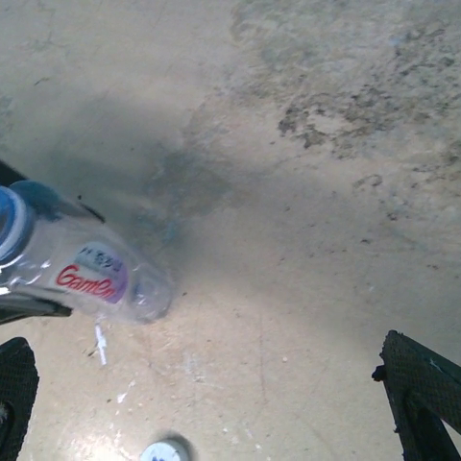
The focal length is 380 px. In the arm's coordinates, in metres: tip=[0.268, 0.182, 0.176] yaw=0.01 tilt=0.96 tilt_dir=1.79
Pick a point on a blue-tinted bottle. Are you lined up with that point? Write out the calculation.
Blue-tinted bottle: at (53, 259)
Going straight down, the gripper lands at: (289, 388)
Error right in the picture ≈ -0.075 m
Error up in the picture ≈ 0.045 m
Picture right, in the arm's axes = (cos(yaw), sin(yaw)) = (cos(0.01), sin(0.01)) = (1.000, 0.010)
Picture up, in the arm's axes = (-sin(yaw), cos(yaw)) = (-0.010, 1.000)
Move = error right · picture right + error up · picture up = -0.075 · (1.000, 0.010) + 0.045 · (-0.010, 1.000) = (-0.075, 0.044) m
New position = tip + move = (0.268, 0.182) + (-0.075, 0.044) = (0.193, 0.226) m
Length of the move = √((-0.075)² + 0.044²) = 0.087 m
Lined up (within 0.02 m)? 0.087 ≥ 0.02, so no
